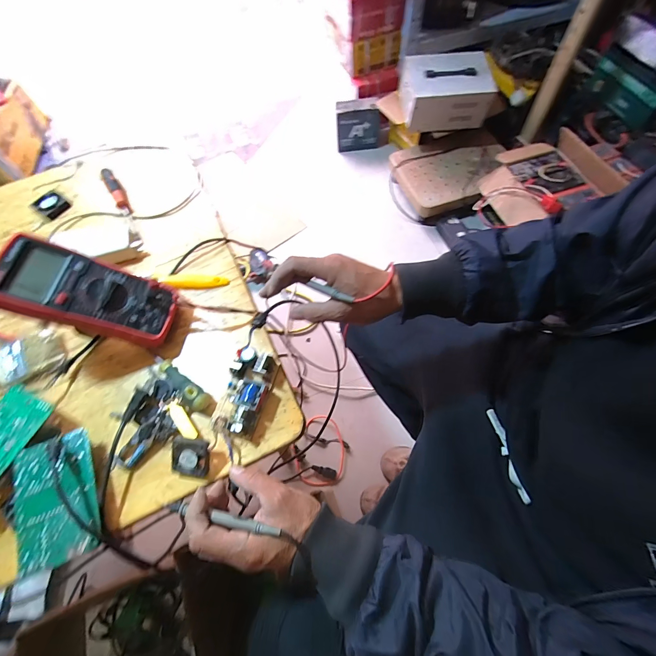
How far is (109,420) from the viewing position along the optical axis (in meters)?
0.401

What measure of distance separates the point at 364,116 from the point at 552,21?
2.439ft

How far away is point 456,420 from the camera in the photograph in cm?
45.2

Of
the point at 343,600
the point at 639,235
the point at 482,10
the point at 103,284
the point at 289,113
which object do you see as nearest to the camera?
the point at 639,235

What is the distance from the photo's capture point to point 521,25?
1193 mm

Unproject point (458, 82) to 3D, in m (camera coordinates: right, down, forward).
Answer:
(0.410, -0.772, 1.038)

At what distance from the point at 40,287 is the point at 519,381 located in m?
0.598

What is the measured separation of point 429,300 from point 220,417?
27.5 cm

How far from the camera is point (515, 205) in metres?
0.991

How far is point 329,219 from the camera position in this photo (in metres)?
1.319

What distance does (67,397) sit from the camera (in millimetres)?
421

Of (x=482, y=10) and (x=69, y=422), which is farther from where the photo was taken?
(x=482, y=10)

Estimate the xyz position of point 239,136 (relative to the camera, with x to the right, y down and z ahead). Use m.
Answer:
(-0.385, -0.830, 1.433)

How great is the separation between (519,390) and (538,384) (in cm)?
3.7

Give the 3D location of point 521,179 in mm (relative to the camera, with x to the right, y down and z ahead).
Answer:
(581, -447, 990)

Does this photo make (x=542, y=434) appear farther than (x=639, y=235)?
Yes

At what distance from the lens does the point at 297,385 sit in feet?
3.136

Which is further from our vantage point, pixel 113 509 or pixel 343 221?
pixel 343 221

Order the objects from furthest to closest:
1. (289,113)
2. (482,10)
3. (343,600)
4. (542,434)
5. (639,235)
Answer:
(289,113) > (482,10) > (542,434) > (343,600) > (639,235)

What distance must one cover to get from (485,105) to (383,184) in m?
0.395

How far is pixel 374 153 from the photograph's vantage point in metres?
1.356

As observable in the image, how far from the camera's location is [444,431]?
1.468ft

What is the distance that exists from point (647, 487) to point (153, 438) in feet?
1.434
